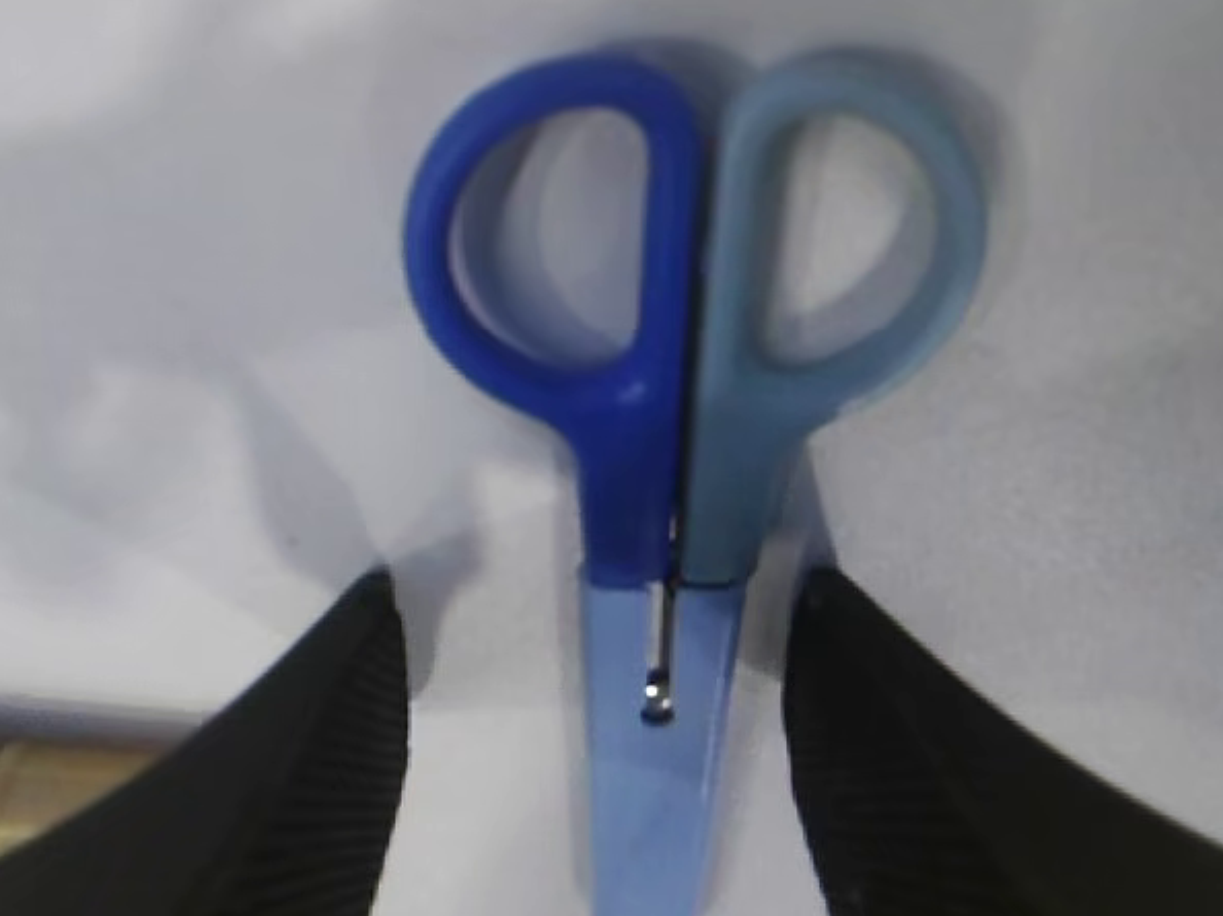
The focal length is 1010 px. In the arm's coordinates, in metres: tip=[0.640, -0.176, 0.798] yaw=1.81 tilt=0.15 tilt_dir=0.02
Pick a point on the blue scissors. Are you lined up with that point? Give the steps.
Blue scissors: pixel (684, 490)
Going straight down, the gripper lands at: (591, 601)
Offset right in the image ≈ 0.010 m
Offset up in the image ≈ 0.021 m
Image right, in the arm's axes = (cos(yaw), sin(yaw)) = (cos(1.81), sin(1.81)) = (-0.237, 0.972)
Image up, in the arm's axes = (-sin(yaw), cos(yaw)) = (-0.972, -0.237)
Move = offset right × image right + offset up × image up = 0.010 × (-0.237, 0.972) + 0.021 × (-0.972, -0.237) = (-0.023, 0.005) m
Target = tip + move = (0.640, -0.176) + (-0.023, 0.005) = (0.617, -0.171) m
Distance to move = √((-0.023)² + 0.005²) = 0.024 m
Lined up (within 0.02 m)? 0.024 ≥ 0.02, so no
